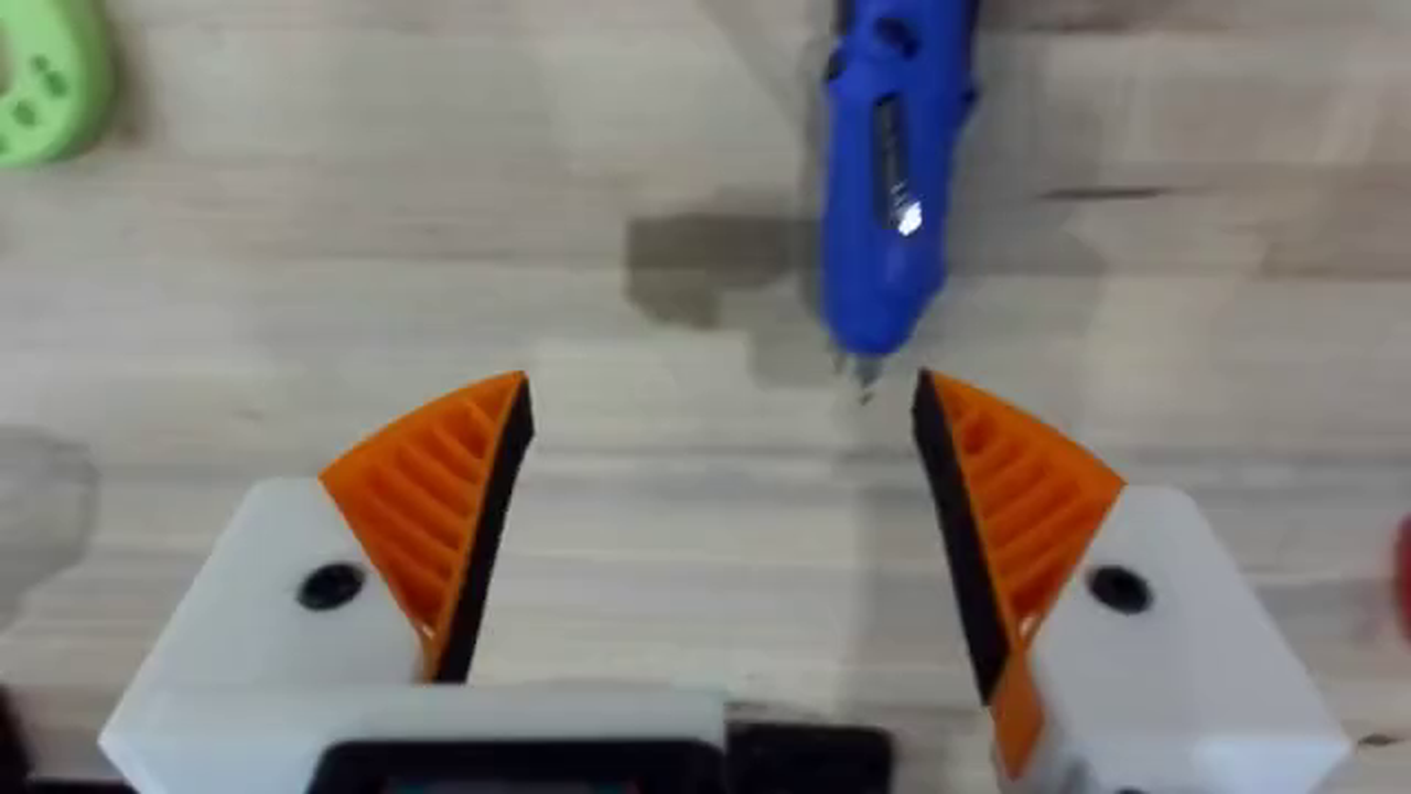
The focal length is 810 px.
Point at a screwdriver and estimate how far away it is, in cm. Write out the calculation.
Position in the image: (896, 153)
Edge pixels: (822, 194), (948, 198)
Size in the image = sqrt((948 - 822)^2 + (198 - 194)^2) = 126 px
True size: about 4.6 cm
Depth = focal length * true size / size in the image = 810 * 4.6 / 126 = 29.6 cm
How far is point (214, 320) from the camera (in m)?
0.37
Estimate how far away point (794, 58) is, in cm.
32.1
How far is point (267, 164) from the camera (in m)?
0.35
